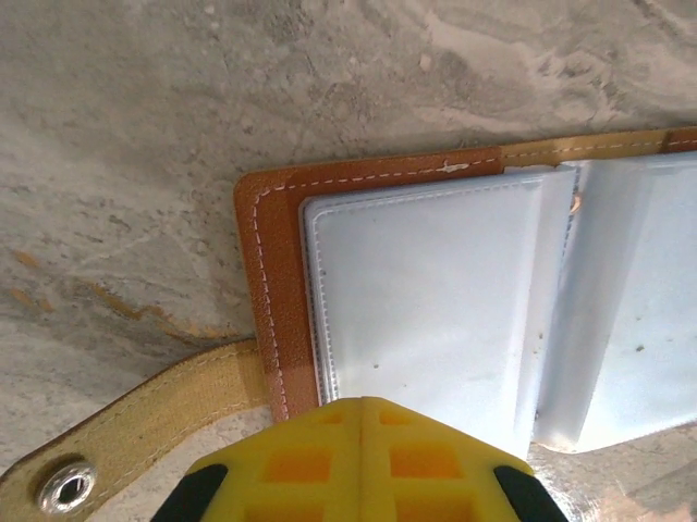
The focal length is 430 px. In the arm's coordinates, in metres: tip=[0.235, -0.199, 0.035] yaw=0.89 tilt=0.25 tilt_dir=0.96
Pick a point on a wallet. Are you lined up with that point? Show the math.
Wallet: at (425, 295)
Spot straight below the gripper: (345, 381)
Error right in the picture: about 0.020 m
Error up in the picture: about 0.021 m
Picture right, in the arm's axes = (cos(yaw), sin(yaw)) = (cos(0.89), sin(0.89)) = (0.629, 0.777)
Picture up, in the arm's axes = (-sin(yaw), cos(yaw)) = (-0.777, 0.629)
Move = error right * picture right + error up * picture up = 0.020 * (0.629, 0.777) + 0.021 * (-0.777, 0.629) = (-0.004, 0.029) m
Goal = tip + move = (0.235, -0.199) + (-0.004, 0.029) = (0.231, -0.170) m
Length of the move = sqrt((-0.004)^2 + 0.029^2) = 0.029 m
Lined up (within 0.02 m)? 0.029 >= 0.02, so no
